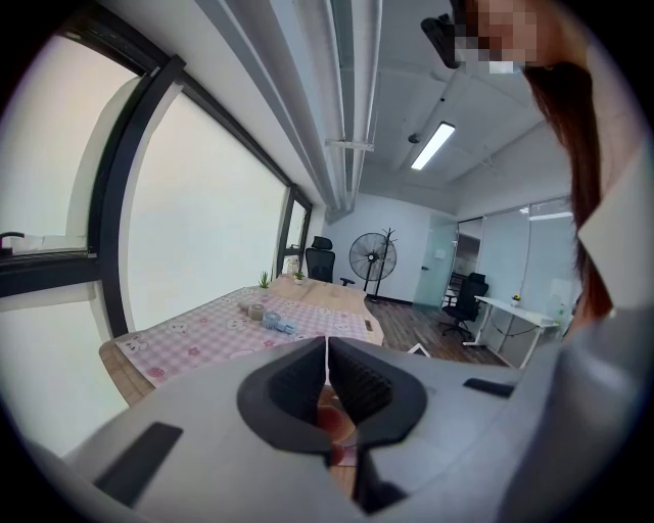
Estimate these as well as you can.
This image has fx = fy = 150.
the point at (452,162) distance from lens: 2.44 m
real distance the point at (333,255) to the point at (202,358): 2.13 m
point-to-point distance the point at (436,298)–the point at (240,293): 4.37 m
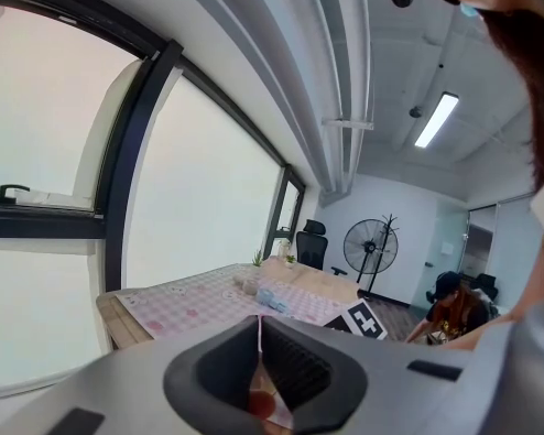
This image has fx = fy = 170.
the point at (109,229) distance from lens: 0.49 m
real distance the point at (247,156) to the point at (355,196): 2.89 m
point-to-point distance the point at (367,118)–the point at (191,162): 1.39 m
